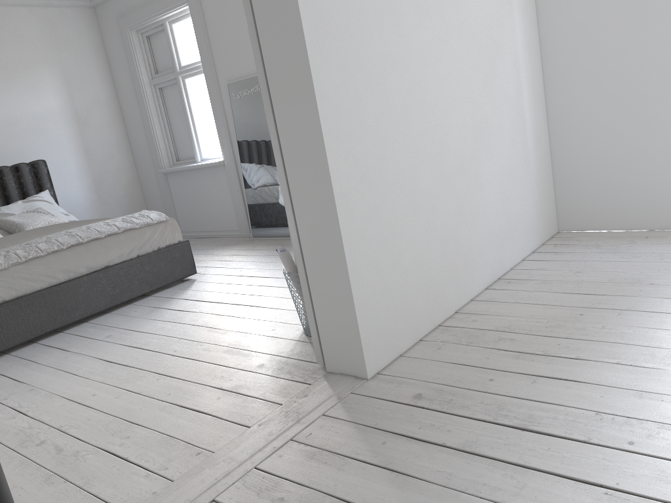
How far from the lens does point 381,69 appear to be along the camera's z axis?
7.97ft

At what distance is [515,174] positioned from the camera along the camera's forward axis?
11.4 ft

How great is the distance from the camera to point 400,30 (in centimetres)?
254

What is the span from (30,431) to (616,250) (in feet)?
10.4

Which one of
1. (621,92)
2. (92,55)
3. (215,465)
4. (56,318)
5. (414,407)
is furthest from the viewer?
(92,55)

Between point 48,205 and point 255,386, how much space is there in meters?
3.98

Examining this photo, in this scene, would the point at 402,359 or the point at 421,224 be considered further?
the point at 421,224

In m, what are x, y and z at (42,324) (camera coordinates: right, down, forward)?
(-1.90, 0.49, 3.76)

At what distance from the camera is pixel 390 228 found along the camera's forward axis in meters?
2.48

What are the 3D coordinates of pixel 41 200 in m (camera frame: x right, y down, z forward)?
(-2.80, -0.47, 5.53)

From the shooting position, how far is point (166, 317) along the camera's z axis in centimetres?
377

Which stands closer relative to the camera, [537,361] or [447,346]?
[537,361]

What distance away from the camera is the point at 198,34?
569 centimetres

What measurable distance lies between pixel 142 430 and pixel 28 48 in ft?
17.5

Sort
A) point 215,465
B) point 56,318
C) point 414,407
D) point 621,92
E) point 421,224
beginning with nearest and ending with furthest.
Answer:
point 215,465 < point 414,407 < point 421,224 < point 621,92 < point 56,318

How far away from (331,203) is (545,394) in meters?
1.03

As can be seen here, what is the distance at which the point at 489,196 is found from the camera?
3214 mm

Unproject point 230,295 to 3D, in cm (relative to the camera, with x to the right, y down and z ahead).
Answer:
(-72, 31, 400)

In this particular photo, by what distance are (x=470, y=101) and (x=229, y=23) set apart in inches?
126

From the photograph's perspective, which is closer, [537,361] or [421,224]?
[537,361]

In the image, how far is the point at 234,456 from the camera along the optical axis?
1.98 m

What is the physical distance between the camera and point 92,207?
6.64 meters

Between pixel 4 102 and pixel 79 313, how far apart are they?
3222 mm
